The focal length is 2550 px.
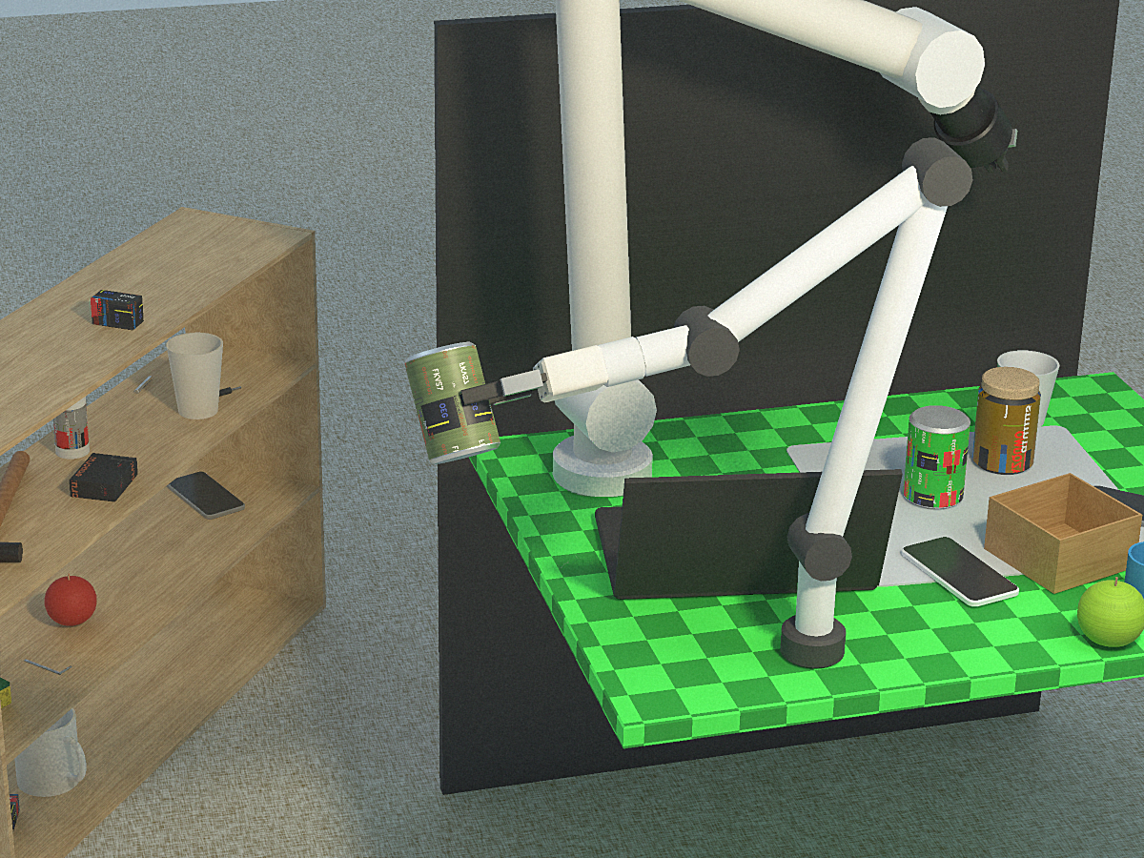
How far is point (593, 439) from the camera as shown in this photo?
3094 mm

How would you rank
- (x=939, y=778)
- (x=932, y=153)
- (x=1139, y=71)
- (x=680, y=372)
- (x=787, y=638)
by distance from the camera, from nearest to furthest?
(x=932, y=153) → (x=787, y=638) → (x=680, y=372) → (x=939, y=778) → (x=1139, y=71)

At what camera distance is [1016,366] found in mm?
3350

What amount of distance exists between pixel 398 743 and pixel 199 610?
0.502 meters

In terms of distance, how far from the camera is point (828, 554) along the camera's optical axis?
8.923 ft

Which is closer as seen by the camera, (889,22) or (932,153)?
(932,153)

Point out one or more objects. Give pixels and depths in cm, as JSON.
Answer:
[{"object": "jar", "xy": [1007, 420], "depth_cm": 316.5}, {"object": "bin", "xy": [1062, 519], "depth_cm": 307.7}]

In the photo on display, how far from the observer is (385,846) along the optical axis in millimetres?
3537

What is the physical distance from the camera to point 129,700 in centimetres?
385.0

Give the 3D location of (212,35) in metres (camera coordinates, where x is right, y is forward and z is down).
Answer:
(-0.976, 6.902, -1.066)

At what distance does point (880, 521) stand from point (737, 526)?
0.531 ft

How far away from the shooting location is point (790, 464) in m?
3.225

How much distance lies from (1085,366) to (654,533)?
2.405 metres

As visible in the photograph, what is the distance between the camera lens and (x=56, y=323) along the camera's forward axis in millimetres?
3517

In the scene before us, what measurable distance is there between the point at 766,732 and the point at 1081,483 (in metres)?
0.877

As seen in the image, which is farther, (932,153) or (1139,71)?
(1139,71)

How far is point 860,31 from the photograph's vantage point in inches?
117.06

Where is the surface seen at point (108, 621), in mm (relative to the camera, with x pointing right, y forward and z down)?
(-663, 3638, 274)
